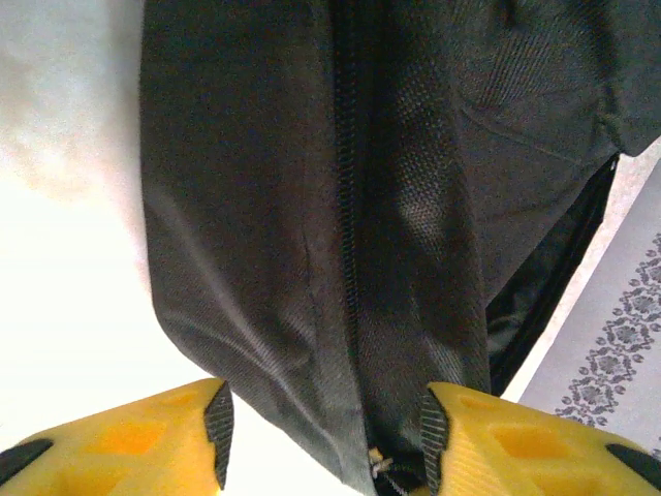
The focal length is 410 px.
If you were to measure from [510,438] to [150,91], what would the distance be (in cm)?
14.5

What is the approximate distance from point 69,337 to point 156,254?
5.5 cm

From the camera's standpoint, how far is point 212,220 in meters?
0.136

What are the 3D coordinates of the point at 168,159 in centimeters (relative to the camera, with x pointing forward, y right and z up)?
(14.2, -5.4, 3.2)

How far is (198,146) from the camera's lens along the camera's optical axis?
0.133 metres

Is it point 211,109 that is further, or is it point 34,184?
point 34,184

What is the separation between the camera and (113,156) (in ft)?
0.526

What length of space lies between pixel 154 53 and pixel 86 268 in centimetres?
9.2

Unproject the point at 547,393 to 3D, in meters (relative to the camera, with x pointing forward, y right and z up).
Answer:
(0.720, 0.401, -0.253)

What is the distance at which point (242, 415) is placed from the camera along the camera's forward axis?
0.261 meters

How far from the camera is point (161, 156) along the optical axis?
144 mm

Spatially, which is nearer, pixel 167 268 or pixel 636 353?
pixel 167 268

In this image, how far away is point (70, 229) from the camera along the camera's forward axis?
0.526 feet

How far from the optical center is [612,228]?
65.3 cm

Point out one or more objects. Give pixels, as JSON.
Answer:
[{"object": "zipper track", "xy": [346, 207]}]

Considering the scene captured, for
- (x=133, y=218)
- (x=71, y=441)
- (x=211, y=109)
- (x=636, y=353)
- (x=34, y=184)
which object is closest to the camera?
(x=71, y=441)

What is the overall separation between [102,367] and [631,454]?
0.655 feet

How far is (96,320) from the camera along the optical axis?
0.590 feet
